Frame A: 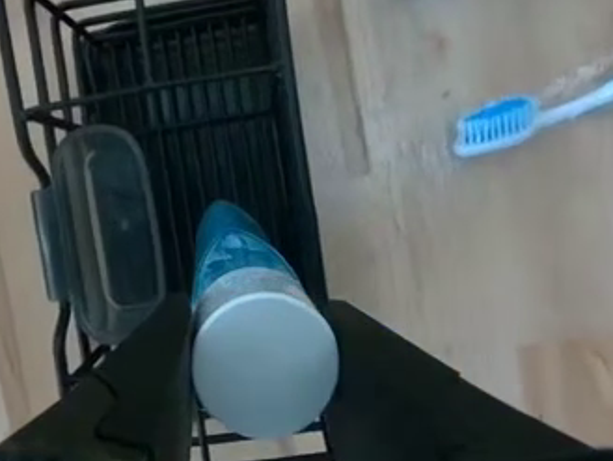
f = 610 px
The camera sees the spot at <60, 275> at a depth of 171 mm.
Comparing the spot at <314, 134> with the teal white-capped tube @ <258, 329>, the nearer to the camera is the teal white-capped tube @ <258, 329>.
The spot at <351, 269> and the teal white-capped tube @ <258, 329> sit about 183 mm from each other.
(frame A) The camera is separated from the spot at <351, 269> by 266 mm.
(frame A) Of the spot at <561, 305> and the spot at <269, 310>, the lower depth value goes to the spot at <269, 310>.
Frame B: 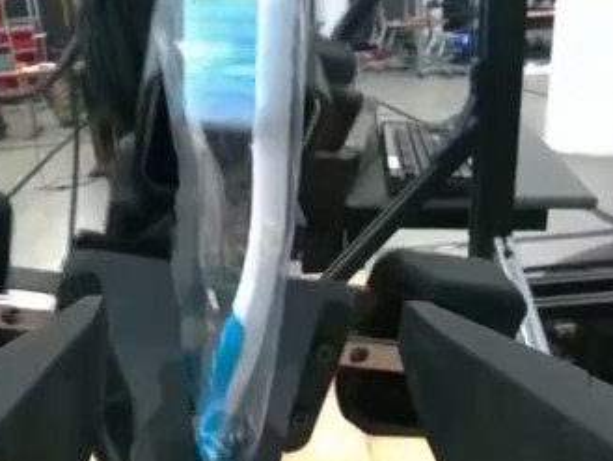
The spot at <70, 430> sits 82 mm from the camera.
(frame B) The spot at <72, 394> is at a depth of 82 mm.
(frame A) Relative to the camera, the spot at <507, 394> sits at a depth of 276 mm.
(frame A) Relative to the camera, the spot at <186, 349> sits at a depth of 84 mm.
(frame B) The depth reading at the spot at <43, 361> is 74 mm.
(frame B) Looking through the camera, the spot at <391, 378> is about 221 mm away.
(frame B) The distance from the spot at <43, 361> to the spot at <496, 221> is 630 mm.
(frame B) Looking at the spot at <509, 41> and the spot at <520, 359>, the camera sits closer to the spot at <520, 359>.
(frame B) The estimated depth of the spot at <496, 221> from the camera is 662 mm.
